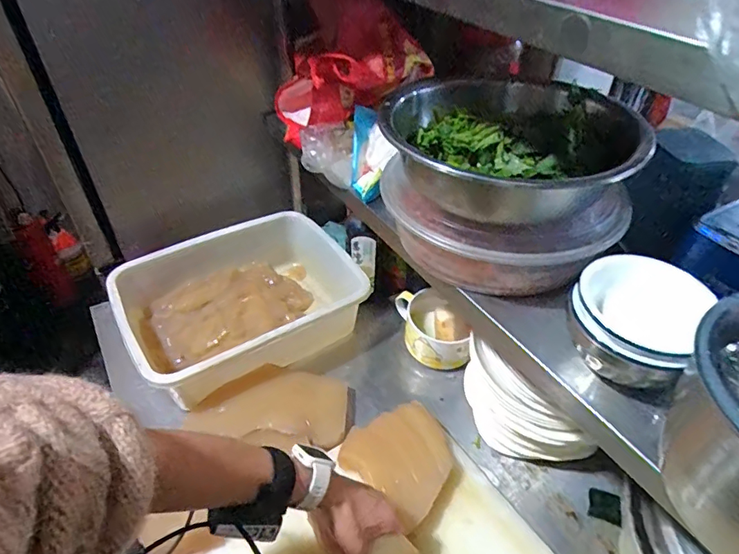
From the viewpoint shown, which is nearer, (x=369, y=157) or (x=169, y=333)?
(x=369, y=157)

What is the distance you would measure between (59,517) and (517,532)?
1.836ft

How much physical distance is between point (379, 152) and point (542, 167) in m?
0.276

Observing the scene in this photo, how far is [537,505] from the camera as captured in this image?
68.5cm

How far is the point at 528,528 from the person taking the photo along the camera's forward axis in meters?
0.640

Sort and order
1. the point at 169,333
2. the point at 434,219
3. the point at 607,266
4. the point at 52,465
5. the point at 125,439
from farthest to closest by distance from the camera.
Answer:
the point at 169,333 > the point at 434,219 > the point at 607,266 > the point at 125,439 > the point at 52,465

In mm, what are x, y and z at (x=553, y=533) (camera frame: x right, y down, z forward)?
(249, 347, 657)

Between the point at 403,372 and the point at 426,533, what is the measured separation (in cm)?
29.4

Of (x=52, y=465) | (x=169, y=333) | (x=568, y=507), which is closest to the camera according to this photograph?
(x=52, y=465)

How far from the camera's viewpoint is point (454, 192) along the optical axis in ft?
1.768

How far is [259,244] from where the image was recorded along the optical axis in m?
0.996

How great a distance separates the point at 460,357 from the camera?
0.821 meters

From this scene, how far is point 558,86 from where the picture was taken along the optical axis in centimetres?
58.2

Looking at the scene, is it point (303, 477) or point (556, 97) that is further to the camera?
point (556, 97)

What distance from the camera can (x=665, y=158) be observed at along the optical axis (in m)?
0.544

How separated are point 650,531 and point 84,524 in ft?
1.746

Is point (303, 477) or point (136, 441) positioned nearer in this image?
point (136, 441)

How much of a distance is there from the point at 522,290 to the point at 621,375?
0.476 feet

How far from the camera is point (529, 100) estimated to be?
1.945 ft

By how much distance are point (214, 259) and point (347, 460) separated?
482mm

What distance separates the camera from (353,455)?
0.699 metres

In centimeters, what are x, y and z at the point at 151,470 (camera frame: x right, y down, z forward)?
(-14.3, 12.7, 31.9)

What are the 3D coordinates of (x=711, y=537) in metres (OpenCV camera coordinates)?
(0.276, 0.210, 0.391)
